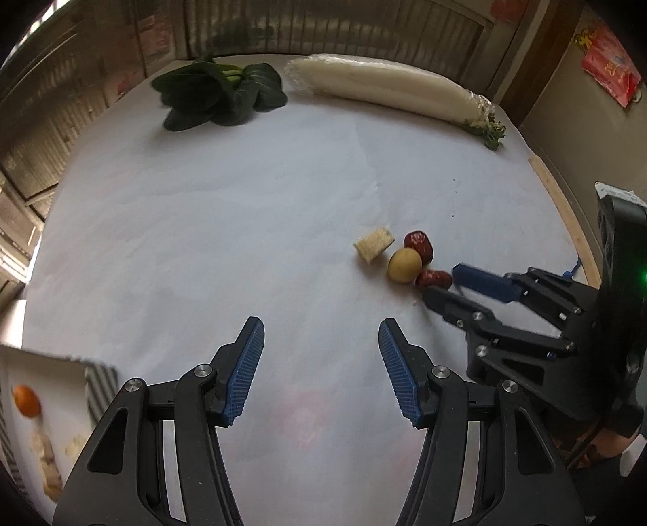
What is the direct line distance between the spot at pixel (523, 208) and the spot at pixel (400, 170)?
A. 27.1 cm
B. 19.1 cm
B
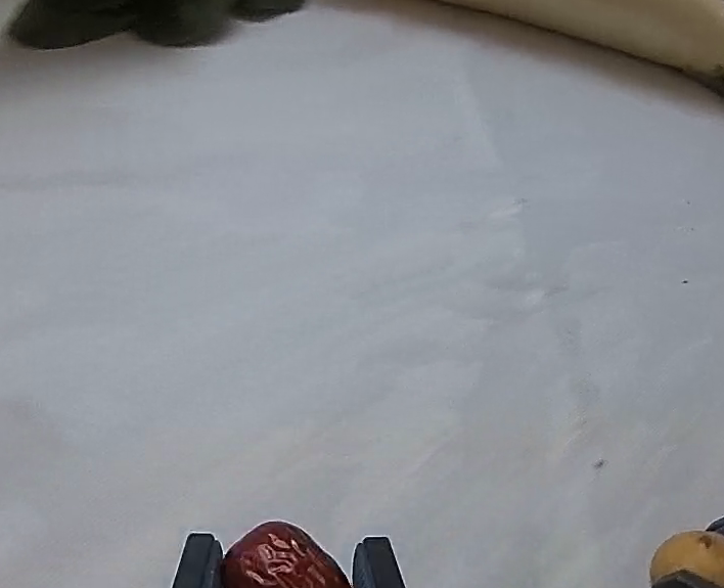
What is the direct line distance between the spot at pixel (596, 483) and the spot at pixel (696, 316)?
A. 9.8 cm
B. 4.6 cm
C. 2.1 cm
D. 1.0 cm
A
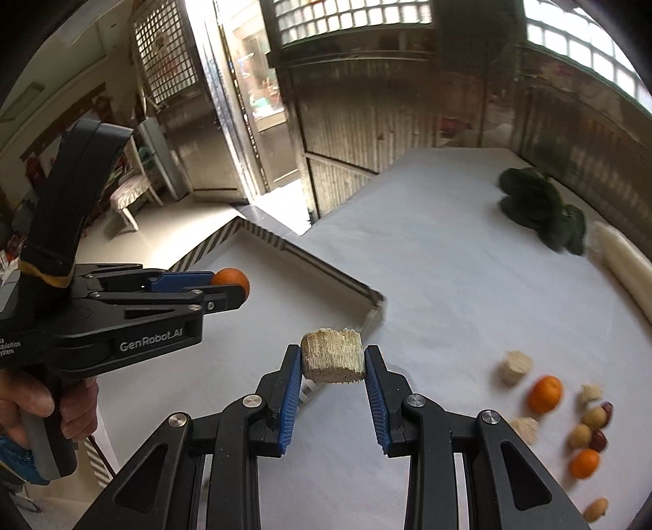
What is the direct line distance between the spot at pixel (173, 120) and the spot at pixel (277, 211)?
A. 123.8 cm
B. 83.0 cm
A
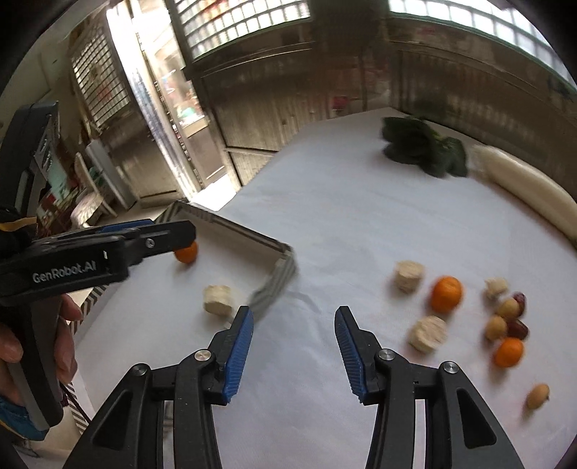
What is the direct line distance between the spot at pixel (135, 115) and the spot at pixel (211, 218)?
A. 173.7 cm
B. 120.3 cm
A
